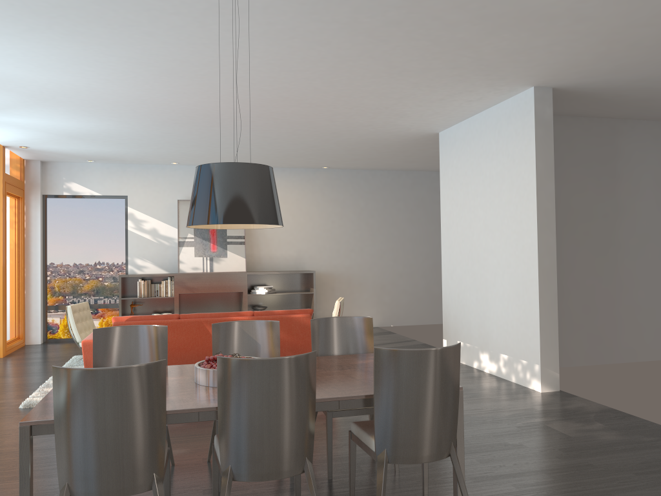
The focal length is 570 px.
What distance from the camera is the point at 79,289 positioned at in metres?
10.1

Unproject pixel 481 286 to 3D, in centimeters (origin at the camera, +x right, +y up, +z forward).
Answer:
(185, -53, 698)

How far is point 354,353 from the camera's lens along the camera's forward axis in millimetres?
4266

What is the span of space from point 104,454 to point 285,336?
370cm

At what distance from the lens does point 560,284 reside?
23.4 ft

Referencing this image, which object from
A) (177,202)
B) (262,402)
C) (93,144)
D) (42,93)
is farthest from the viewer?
(177,202)

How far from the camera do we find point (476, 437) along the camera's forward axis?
175 inches

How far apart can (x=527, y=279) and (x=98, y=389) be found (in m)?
4.77

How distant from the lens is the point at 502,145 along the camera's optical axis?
6.50m

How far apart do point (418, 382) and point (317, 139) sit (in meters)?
6.12

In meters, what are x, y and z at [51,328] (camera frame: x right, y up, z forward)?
(-4.88, -1.49, 10.01)

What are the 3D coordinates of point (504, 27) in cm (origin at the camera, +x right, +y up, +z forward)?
(133, 164, 437)

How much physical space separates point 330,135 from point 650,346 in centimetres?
513

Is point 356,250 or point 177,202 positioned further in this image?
point 356,250

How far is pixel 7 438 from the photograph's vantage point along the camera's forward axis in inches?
180

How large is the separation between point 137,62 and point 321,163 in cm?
573

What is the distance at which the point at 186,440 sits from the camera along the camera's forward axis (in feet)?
14.6

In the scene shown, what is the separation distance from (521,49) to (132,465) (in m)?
4.29

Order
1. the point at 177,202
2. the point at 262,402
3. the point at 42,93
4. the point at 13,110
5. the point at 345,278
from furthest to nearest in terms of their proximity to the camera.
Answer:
1. the point at 345,278
2. the point at 177,202
3. the point at 13,110
4. the point at 42,93
5. the point at 262,402

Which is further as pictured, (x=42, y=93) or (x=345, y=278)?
(x=345, y=278)

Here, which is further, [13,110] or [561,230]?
[561,230]

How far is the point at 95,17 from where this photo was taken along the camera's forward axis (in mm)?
4073

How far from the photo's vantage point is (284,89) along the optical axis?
5.89 metres
